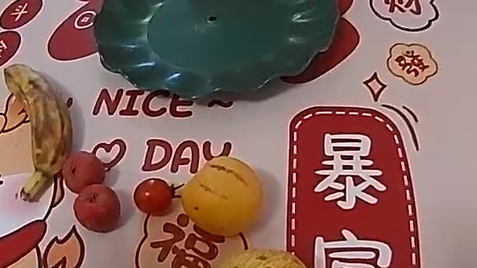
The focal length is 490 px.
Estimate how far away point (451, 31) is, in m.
0.481
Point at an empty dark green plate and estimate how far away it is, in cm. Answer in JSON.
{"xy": [216, 22], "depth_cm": 48.7}
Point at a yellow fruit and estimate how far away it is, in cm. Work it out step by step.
Pixel: (221, 195)
Opposite edges: (196, 227), (253, 170)
Apparent span = √((253 − 196)² + (227 − 170)²) = 81 px
Actual span ≈ 5.4 cm
Distance from the camera = focal length × actual span ÷ apparent span = 490 × 5.4 ÷ 81 = 32.7 cm
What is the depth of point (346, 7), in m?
0.508
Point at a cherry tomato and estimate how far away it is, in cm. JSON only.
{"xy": [155, 197], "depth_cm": 34.9}
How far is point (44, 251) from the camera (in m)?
0.344
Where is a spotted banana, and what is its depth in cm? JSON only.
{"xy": [43, 126], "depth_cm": 38.0}
